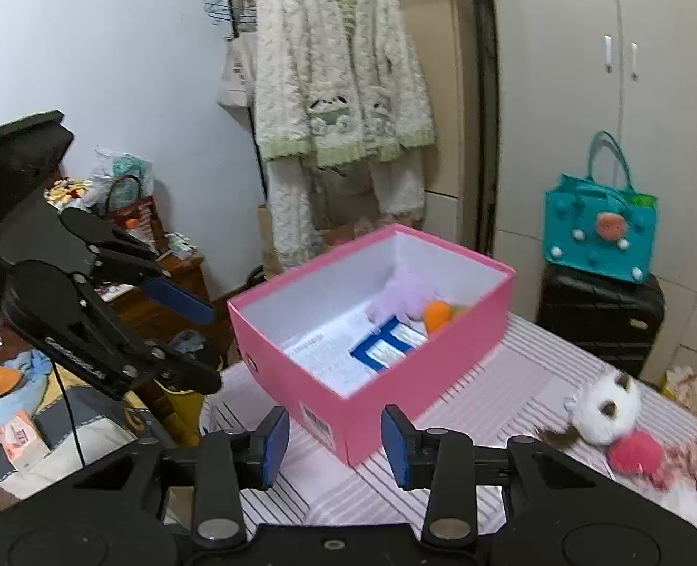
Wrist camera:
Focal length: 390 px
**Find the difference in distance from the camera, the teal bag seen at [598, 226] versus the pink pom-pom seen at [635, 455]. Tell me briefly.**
My estimate is 498 mm.

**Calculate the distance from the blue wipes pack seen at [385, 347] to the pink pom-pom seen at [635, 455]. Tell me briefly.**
329 mm or so.

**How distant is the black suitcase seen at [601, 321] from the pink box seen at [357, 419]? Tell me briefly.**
Looks like 828 mm.

